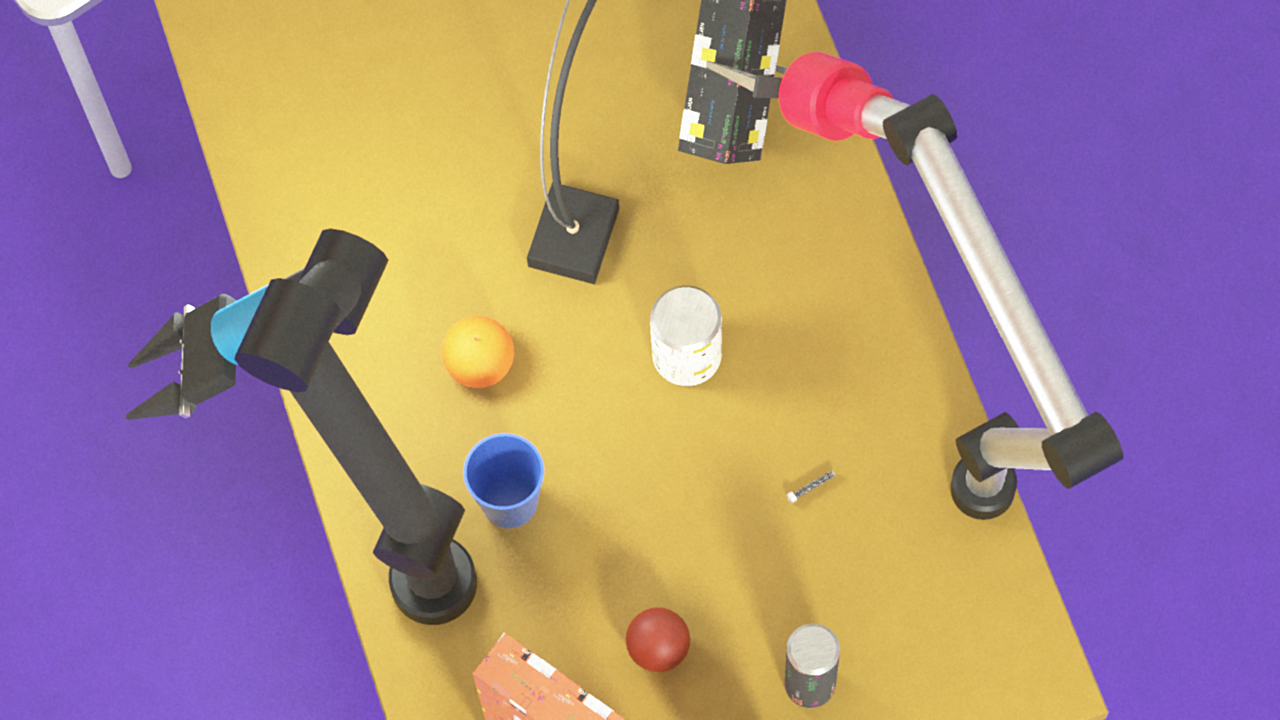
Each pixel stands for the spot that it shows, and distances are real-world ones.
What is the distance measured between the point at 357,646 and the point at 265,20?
821 mm

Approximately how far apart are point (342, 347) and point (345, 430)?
0.560 m

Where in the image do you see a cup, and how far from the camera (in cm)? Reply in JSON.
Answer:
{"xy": [505, 478], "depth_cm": 333.3}

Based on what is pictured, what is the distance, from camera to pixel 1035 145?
4.125 metres

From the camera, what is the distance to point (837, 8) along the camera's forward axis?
4.206 meters

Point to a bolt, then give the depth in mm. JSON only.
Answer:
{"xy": [809, 487], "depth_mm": 3316}

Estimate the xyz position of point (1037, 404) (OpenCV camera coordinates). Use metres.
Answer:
(0.371, 0.041, 2.933)

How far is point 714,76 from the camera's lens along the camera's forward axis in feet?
11.054

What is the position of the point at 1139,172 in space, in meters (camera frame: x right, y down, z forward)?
(0.652, -0.245, 4.107)

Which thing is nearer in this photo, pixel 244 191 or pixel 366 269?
pixel 366 269

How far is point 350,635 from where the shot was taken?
12.806 ft

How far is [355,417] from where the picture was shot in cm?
284.0

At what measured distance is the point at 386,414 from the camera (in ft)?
11.047

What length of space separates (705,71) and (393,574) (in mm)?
634

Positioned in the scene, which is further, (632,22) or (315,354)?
(632,22)

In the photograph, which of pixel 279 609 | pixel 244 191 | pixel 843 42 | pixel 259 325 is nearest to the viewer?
pixel 259 325

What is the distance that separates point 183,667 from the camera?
389.4 centimetres

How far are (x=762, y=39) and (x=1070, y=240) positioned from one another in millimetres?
847

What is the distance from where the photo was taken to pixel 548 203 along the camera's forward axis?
3.295 metres
